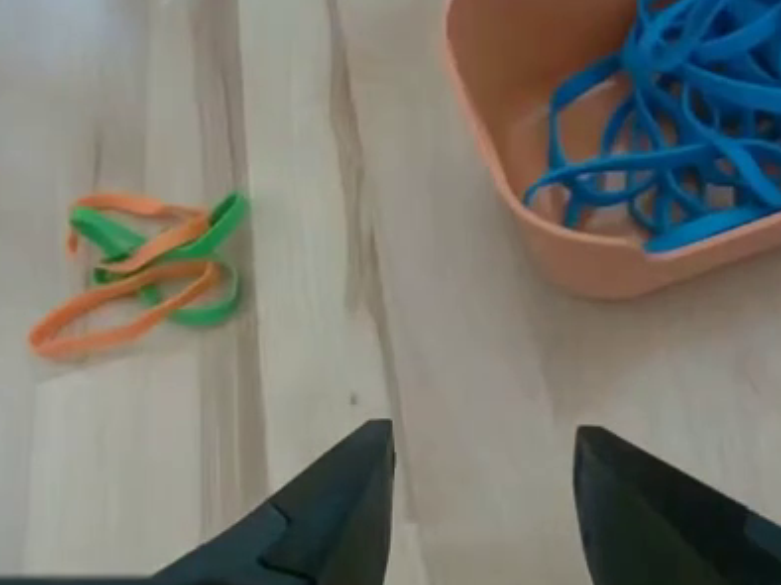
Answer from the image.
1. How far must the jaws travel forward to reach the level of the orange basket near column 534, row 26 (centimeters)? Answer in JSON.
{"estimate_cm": 13.3}
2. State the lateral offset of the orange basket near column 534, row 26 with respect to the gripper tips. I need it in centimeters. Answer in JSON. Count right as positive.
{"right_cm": 2.3}
